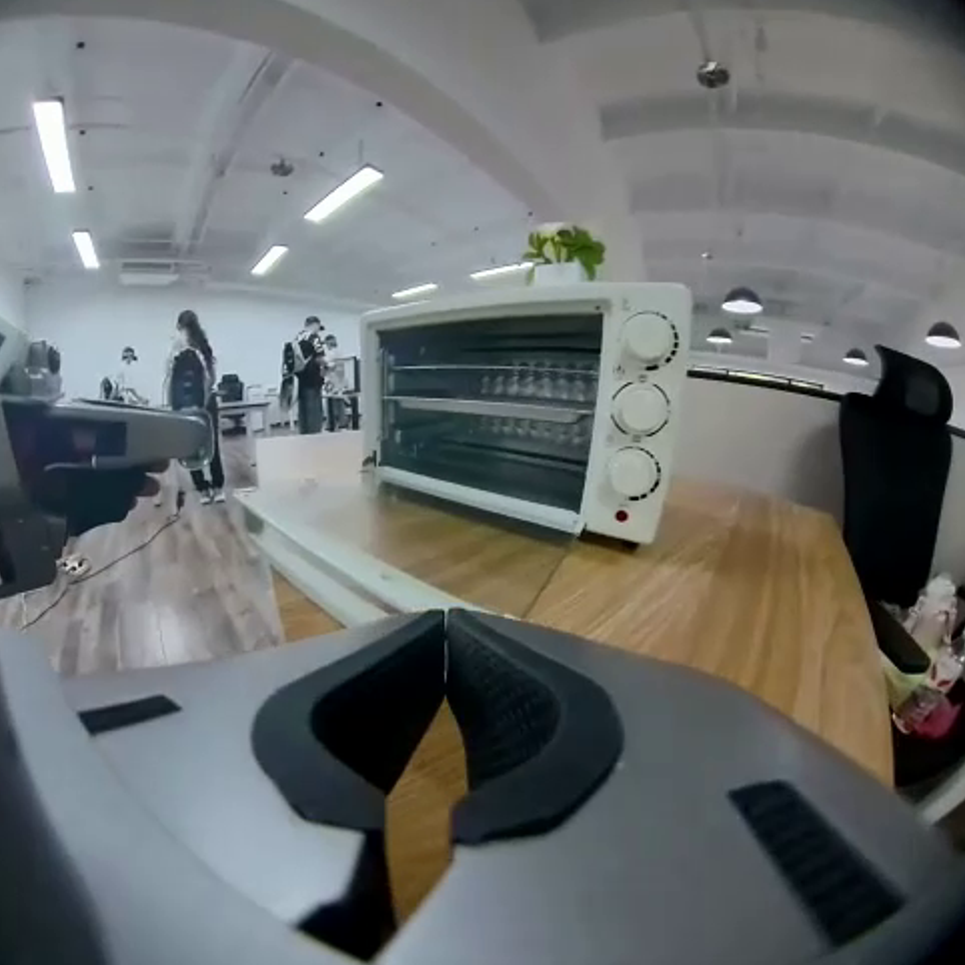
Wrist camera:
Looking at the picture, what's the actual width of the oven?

26.1 centimetres.

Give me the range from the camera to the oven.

33.5 centimetres.

